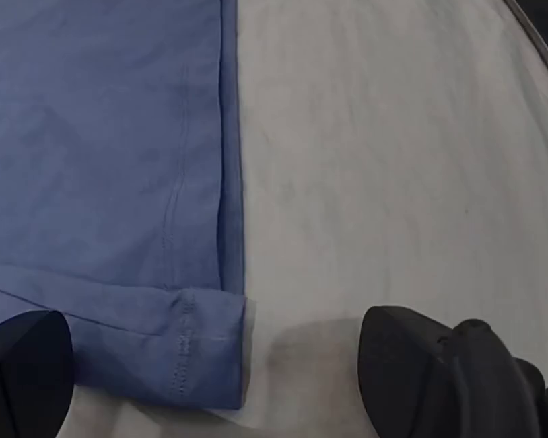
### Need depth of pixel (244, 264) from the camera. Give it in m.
Pixel (244, 264) sits about 0.124 meters away.

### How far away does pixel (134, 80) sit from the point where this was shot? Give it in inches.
Depth: 7.0 inches.

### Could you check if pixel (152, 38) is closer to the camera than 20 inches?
Yes.

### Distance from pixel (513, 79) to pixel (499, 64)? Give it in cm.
Estimated: 1.1 centimeters.

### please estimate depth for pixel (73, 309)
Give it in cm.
I'd estimate 11.7 centimeters.

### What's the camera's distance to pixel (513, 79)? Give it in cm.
Approximately 16.2 centimeters.

